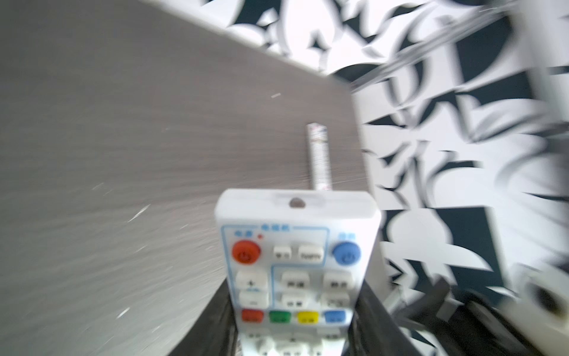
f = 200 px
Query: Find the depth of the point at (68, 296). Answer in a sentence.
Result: In this image, the depth of the point at (68, 296) is roughly 22.9 cm.
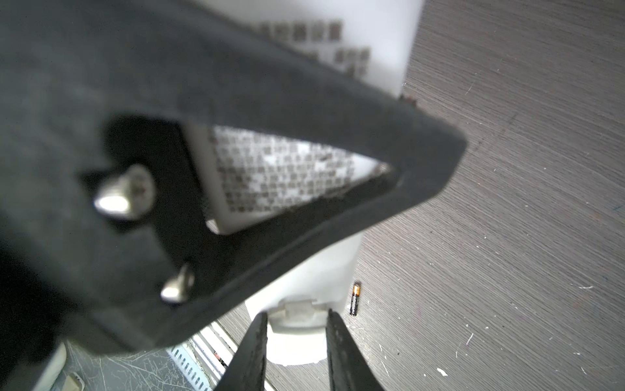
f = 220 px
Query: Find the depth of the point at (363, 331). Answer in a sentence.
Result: In this image, the depth of the point at (363, 331) is roughly 33.1 cm.
